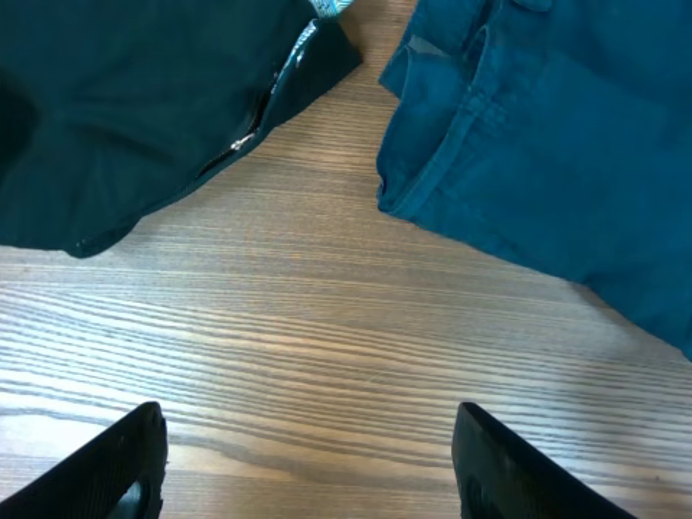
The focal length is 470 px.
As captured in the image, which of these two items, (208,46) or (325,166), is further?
(325,166)

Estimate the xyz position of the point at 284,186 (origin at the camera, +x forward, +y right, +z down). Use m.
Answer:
(0.343, -0.046, -0.054)

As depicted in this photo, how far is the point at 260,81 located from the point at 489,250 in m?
0.208

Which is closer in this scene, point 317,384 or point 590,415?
point 317,384

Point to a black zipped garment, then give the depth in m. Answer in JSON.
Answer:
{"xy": [68, 117], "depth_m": 0.255}

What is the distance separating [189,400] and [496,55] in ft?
1.094

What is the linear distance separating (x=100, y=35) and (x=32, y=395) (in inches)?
11.45

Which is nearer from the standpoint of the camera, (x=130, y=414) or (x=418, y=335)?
(x=130, y=414)

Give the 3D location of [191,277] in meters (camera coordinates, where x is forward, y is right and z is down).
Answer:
(0.352, -0.119, 0.014)

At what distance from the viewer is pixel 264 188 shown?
0.342 m

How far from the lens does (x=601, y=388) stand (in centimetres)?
41.0

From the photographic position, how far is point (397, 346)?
1.256 feet

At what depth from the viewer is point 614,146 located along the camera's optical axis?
308mm

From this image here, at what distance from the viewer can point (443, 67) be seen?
27.6cm

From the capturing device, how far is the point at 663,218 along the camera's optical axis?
33.2cm

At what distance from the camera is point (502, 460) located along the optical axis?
0.240 ft

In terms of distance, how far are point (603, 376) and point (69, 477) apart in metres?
0.436

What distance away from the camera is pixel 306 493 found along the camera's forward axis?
410 millimetres
